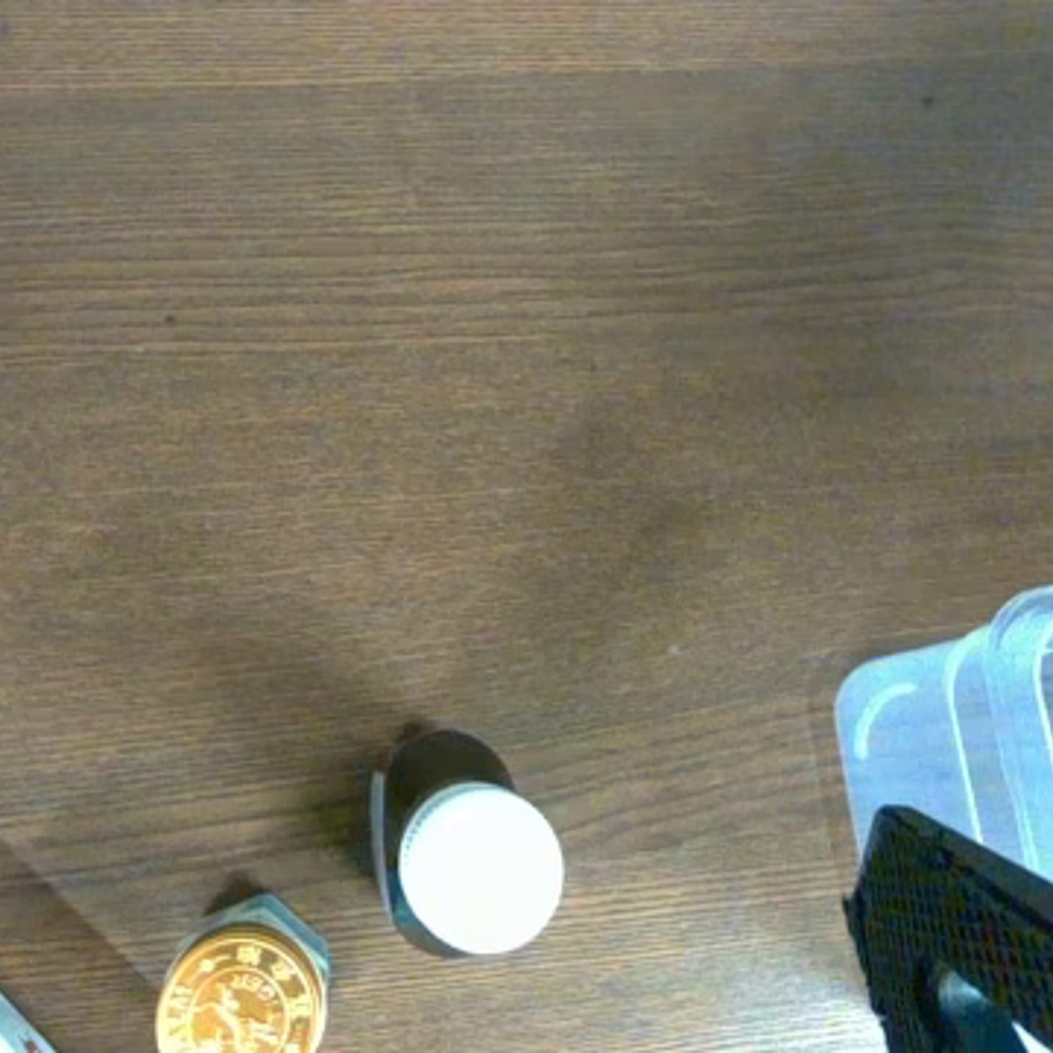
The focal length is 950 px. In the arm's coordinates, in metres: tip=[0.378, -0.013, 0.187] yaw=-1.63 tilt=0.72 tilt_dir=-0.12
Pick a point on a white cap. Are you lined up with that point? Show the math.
White cap: pixel (478, 852)
Where the gripper would land, going straight down: (361, 810)
Offset right in the image: about 0.020 m
Offset up in the image: about -0.004 m
Image right, in the arm's axes = (cos(yaw), sin(yaw)) = (cos(-1.63), sin(-1.63)) = (-0.059, -0.998)
Image up, in the arm's axes = (-sin(yaw), cos(yaw)) = (0.998, -0.059)
Move = offset right * image right + offset up * image up = 0.020 * (-0.059, -0.998) + (-0.004) * (0.998, -0.059) = (-0.005, -0.020) m
New position = tip + move = (0.378, -0.013) + (-0.005, -0.020) = (0.373, -0.033) m
Distance to move = sqrt((-0.005)^2 + (-0.020)^2) = 0.021 m
Lined up (within 0.02 m)? 0.021 >= 0.02, so no
